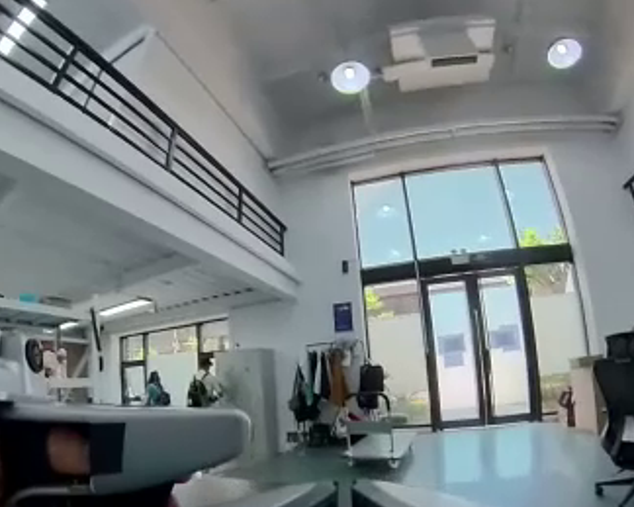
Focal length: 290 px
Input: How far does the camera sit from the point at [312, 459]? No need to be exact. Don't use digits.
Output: three hundred eleven centimetres
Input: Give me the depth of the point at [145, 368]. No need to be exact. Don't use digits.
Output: five hundred sixty-seven centimetres
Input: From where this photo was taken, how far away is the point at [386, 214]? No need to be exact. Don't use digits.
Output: five hundred twenty-six centimetres
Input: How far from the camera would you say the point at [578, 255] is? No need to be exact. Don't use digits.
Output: three hundred seventy-five centimetres
